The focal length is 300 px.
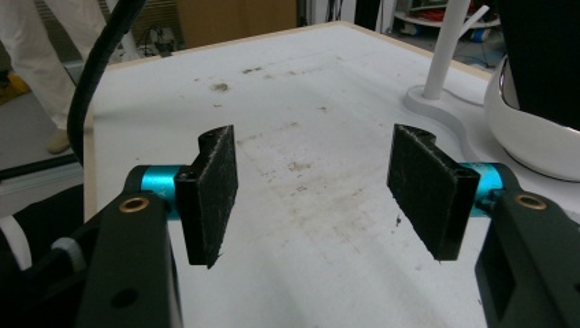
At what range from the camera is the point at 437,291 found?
18.6 cm

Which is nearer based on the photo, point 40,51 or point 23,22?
point 23,22

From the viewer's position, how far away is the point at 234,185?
0.117m

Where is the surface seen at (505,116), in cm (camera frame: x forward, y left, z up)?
(23.7, -17.3, 3.8)

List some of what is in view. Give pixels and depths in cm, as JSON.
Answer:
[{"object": "black container", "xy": [541, 55], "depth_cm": 24.1}, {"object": "thin white post", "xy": [447, 51], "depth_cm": 32.3}]

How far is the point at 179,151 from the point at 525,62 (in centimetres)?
33.1

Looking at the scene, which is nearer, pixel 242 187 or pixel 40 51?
pixel 242 187

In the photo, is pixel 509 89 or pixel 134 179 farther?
pixel 509 89

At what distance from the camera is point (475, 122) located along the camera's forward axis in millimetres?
310

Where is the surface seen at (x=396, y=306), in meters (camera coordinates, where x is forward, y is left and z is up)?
(0.180, -0.065, -0.087)

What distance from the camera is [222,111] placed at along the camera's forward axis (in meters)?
0.375

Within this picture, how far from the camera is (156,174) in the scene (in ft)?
0.273

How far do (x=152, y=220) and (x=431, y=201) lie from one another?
0.076 m

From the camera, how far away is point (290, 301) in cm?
18.5

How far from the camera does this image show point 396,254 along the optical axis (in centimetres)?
20.8

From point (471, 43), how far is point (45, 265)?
311.6 cm

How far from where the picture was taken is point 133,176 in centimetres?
8.3

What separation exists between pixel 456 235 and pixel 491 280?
13 mm
